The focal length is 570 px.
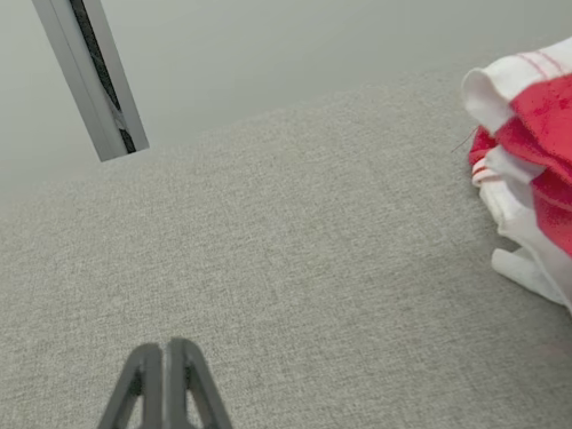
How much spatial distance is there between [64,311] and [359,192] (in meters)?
0.148

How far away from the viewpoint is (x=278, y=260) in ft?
0.799

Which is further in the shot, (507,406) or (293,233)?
(293,233)

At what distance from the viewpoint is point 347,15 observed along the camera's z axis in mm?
581

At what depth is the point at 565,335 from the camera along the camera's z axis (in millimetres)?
193

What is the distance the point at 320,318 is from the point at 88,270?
12.0 cm

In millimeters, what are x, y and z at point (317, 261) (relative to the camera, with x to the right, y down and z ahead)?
(12, 20, 239)

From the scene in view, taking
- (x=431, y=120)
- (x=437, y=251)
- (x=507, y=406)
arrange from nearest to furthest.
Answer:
(x=507, y=406)
(x=437, y=251)
(x=431, y=120)

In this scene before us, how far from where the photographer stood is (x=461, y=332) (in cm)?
20.1

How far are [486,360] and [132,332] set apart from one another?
12.8 centimetres

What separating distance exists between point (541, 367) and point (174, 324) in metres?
0.125

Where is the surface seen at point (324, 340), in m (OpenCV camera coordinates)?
(0.013, 0.045, 0.204)

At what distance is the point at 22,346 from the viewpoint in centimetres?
22.6

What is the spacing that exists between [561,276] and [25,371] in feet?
0.645

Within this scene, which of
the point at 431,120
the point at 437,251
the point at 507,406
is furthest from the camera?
the point at 431,120

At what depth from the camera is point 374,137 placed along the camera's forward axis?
0.321 metres

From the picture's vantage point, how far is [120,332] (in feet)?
0.725

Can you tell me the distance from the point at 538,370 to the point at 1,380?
19.6cm

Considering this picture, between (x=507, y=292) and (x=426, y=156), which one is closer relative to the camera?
(x=507, y=292)

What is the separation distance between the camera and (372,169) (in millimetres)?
293

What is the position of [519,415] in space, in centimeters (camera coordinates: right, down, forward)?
(6.6, 5.8, 17.3)

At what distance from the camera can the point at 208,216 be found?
0.282 meters

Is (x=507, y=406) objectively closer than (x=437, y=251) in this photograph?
Yes
